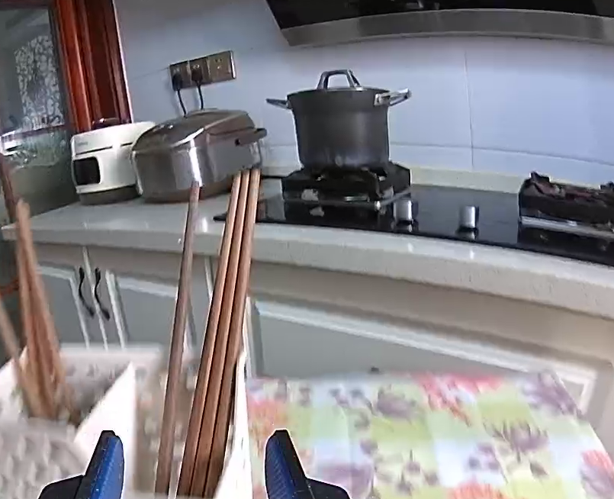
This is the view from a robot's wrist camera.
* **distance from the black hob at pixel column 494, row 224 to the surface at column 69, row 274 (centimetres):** 97.3
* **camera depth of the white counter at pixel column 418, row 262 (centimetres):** 61.4
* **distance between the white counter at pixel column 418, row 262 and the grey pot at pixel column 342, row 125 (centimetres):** 36.4
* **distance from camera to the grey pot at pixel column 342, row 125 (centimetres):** 87.0
